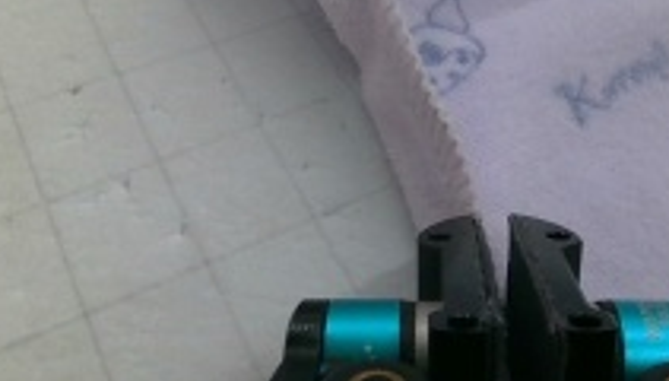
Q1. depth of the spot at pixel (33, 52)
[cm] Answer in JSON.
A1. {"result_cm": 14.8}

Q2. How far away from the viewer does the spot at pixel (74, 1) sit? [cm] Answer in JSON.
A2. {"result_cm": 15.6}

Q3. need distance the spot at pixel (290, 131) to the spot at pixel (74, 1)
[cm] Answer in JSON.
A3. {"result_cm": 5.8}

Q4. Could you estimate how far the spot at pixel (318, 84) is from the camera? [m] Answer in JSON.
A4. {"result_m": 0.142}

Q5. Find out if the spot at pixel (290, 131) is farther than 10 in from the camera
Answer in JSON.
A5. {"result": false}

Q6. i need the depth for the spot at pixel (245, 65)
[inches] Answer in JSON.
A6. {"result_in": 5.7}

